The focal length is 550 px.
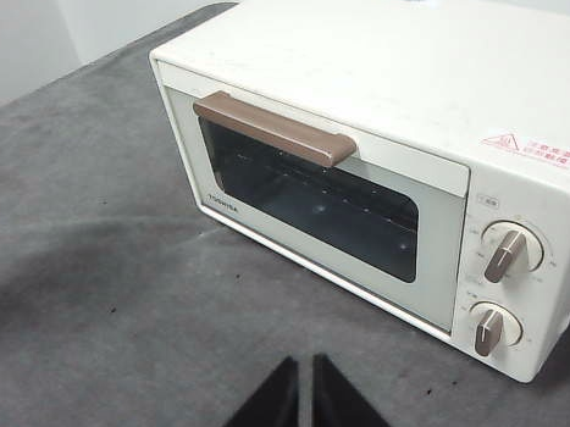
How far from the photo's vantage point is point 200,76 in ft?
1.458

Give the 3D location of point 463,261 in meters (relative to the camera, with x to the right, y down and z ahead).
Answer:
(0.118, 0.032, 0.360)

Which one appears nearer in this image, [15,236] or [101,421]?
[101,421]

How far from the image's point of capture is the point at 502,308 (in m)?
0.358

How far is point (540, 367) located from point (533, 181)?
0.543 feet

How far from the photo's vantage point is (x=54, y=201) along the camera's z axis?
0.672 meters

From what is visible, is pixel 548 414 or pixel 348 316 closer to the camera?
pixel 548 414

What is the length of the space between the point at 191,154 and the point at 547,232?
346 millimetres

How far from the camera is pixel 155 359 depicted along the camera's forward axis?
18.92 inches

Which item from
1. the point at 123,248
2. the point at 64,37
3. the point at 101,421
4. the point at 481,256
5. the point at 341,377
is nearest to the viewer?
the point at 341,377

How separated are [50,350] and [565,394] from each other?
0.436 metres

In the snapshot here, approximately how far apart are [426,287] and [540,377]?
0.119 m

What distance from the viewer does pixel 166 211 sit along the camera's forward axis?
0.633 metres

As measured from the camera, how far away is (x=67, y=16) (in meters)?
1.478

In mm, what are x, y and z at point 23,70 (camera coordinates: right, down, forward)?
(-662, -363, 1449)

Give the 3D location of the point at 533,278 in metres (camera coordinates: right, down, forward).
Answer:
(0.150, 0.039, 0.326)

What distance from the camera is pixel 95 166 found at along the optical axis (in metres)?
0.719

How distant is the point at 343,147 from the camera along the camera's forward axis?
361 mm

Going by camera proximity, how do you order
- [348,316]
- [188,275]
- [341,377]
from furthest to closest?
[188,275], [348,316], [341,377]

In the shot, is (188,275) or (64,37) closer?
(188,275)

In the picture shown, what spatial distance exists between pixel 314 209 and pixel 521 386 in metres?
0.216

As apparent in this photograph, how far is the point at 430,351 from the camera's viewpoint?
450 millimetres

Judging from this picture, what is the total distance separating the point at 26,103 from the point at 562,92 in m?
0.781
